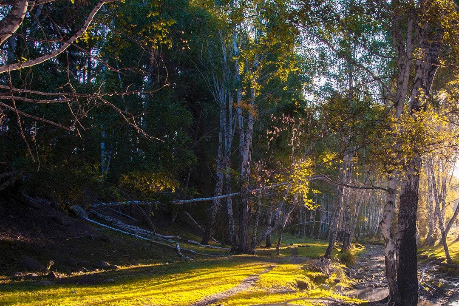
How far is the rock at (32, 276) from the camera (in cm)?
946.1
